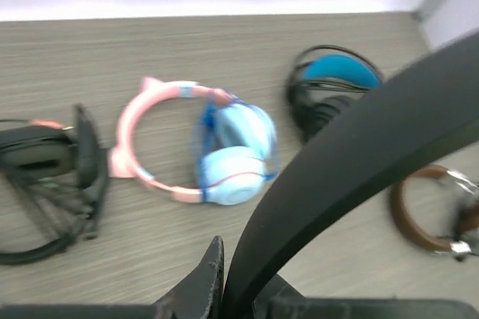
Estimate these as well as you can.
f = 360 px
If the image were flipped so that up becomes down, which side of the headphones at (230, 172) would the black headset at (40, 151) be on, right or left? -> left
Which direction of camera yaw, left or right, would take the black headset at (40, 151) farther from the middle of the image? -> right
